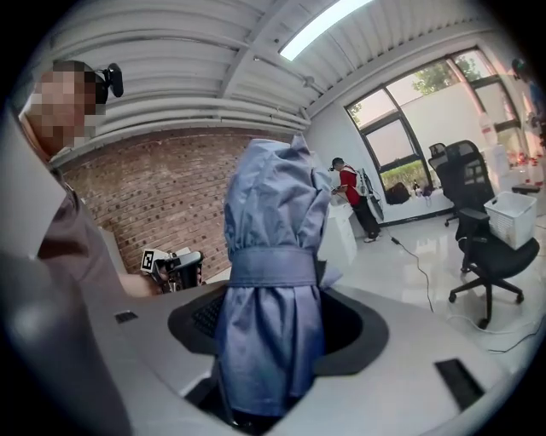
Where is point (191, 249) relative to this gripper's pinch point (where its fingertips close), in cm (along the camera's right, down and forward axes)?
(-82.9, 25.4, 102.6)

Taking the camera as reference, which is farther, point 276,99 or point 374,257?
point 276,99

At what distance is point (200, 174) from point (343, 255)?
2057 mm

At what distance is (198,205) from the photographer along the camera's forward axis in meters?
1.254

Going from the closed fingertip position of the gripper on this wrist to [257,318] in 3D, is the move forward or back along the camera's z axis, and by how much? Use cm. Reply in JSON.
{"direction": "back", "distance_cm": 4.3}

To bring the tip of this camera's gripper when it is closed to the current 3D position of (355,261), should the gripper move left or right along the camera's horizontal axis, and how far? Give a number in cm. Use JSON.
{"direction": "right", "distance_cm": 114.7}

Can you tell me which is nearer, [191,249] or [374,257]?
[191,249]

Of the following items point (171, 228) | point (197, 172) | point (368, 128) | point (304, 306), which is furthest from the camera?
point (368, 128)

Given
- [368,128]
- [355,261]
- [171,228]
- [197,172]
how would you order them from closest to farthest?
1. [171,228]
2. [197,172]
3. [355,261]
4. [368,128]

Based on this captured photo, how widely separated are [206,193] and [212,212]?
0.226 m

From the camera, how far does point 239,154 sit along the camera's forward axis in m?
1.685

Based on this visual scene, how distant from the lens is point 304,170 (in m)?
0.096

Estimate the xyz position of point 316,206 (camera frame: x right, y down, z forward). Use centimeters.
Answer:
(2.9, -0.9, 9.0)

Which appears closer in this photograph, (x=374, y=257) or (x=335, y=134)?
(x=374, y=257)

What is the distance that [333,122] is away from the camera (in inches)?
84.70

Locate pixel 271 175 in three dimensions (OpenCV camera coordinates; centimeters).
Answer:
(-0.3, -3.1, 9.1)

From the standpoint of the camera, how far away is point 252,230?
0.081 meters

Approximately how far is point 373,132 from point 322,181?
3.140m

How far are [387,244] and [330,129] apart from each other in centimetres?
242.4

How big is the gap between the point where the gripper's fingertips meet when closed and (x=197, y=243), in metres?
1.346

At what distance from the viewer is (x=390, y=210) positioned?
6.497 ft

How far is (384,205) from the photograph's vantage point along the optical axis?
2032mm

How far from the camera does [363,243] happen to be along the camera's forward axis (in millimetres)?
1961

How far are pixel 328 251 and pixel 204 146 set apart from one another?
85.74 inches

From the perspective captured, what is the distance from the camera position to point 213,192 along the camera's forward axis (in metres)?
1.383

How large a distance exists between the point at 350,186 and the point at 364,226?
0.714 m

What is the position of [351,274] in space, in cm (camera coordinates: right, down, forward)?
(95.7, 71.6, 142.3)
